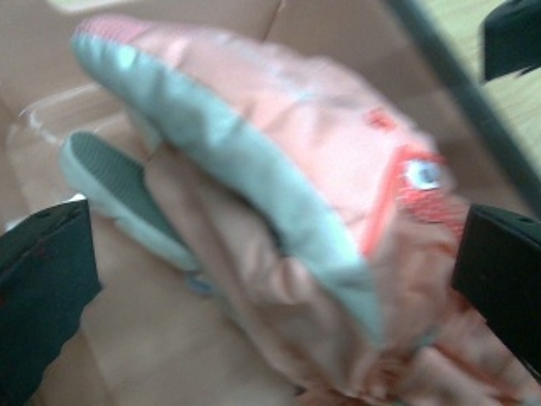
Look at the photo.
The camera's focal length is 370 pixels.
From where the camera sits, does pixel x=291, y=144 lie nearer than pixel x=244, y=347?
yes
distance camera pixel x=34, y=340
Depth: 6.3 centimeters.
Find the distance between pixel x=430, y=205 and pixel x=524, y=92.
Straight line: 29.2 centimeters.
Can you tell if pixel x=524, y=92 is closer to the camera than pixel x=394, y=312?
no
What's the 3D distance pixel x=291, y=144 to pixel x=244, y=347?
About 13.3 centimeters apart.
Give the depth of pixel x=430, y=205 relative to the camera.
Roughly 9.2 centimeters from the viewpoint.
